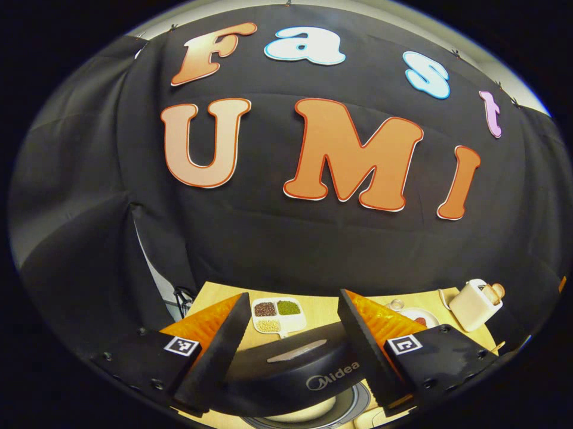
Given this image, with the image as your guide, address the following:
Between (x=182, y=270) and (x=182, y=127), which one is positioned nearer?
(x=182, y=127)

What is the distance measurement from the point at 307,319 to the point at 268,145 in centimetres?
57.4

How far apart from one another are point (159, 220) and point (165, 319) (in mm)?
718

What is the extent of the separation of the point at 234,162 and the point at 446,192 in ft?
2.124

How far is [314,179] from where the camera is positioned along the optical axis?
1.528 ft

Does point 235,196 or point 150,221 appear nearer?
point 235,196

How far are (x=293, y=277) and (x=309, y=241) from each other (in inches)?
7.16

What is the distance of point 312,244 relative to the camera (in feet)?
1.841

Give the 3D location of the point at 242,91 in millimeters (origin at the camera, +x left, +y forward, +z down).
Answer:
(114, 382, -357)

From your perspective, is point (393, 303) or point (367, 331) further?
point (393, 303)

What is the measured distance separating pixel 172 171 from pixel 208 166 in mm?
154

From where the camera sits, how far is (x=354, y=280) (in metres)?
0.611

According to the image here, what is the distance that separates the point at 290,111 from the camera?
0.395 m

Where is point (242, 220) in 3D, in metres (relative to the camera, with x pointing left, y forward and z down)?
(0.133, 0.565, 0.021)

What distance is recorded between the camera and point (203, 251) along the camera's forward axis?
0.683m

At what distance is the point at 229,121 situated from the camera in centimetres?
42.2

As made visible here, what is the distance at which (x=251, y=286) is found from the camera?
0.695 m

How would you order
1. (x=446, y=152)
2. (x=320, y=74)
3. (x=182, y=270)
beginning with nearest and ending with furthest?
(x=320, y=74), (x=446, y=152), (x=182, y=270)

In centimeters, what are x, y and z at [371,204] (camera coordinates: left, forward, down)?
(-23.1, 48.1, -3.3)

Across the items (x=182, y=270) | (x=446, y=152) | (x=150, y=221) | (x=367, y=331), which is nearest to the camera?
(x=367, y=331)

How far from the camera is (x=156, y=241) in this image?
2.300ft

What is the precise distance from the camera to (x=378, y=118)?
0.378 meters

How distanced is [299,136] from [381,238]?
0.408 m
